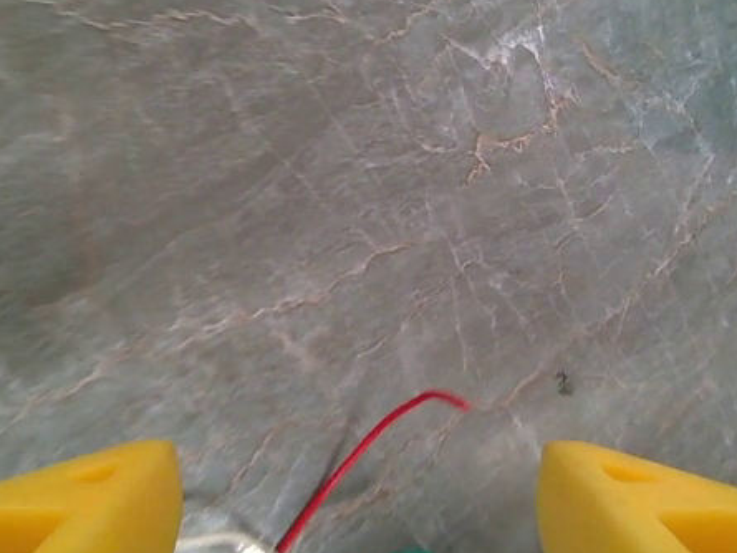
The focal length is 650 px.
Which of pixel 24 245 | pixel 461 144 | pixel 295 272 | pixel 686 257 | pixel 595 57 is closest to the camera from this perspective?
pixel 24 245

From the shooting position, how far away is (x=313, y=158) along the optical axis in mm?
159

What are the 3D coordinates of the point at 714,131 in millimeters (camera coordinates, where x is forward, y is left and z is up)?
(235, -125, 53)

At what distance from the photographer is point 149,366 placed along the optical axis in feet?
0.467

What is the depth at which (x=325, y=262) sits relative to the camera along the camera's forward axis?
0.531ft

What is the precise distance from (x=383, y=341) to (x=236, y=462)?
47 millimetres

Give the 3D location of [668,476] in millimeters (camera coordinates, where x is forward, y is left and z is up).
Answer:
(82, -36, -24)

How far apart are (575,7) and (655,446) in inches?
5.76

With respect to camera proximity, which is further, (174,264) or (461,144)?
(461,144)

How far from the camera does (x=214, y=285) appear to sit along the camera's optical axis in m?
0.149

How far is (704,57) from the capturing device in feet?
0.758

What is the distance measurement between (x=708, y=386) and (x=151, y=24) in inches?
8.54

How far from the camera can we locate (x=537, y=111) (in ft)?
0.634

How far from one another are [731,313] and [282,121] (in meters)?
0.184

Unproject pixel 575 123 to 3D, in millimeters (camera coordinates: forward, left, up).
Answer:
(201, -64, 48)

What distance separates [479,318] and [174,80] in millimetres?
103

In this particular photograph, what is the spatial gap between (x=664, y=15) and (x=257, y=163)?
0.158 m

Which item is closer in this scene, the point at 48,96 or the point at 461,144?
the point at 48,96

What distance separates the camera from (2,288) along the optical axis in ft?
0.418

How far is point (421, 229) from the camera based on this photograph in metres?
0.175

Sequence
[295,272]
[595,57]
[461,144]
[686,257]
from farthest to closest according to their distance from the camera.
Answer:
1. [686,257]
2. [595,57]
3. [461,144]
4. [295,272]

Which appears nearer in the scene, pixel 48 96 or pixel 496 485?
pixel 48 96

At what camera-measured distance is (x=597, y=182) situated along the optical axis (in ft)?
0.678
